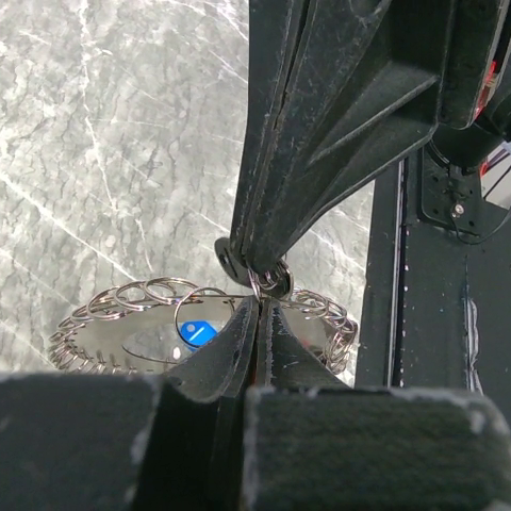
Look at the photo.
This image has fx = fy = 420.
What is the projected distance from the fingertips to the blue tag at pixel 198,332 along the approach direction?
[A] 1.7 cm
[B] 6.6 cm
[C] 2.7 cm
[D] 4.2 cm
[B] 6.6 cm
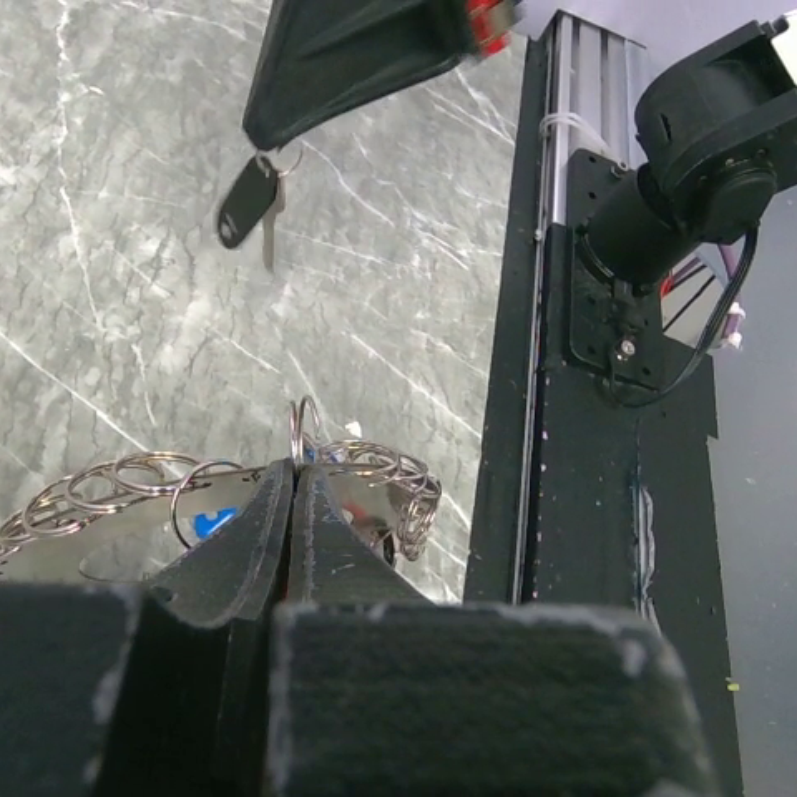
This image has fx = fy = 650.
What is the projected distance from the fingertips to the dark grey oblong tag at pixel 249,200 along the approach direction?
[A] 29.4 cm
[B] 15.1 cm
[B] 15.1 cm
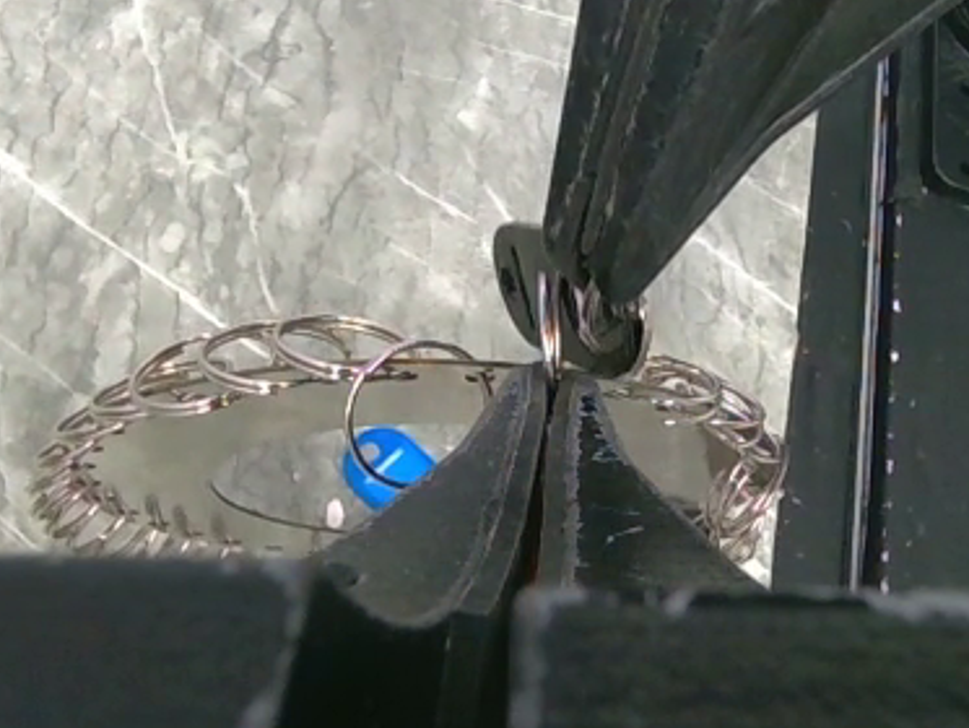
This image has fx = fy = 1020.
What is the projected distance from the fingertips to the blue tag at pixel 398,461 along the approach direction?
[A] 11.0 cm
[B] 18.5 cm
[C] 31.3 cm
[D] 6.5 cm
[D] 6.5 cm
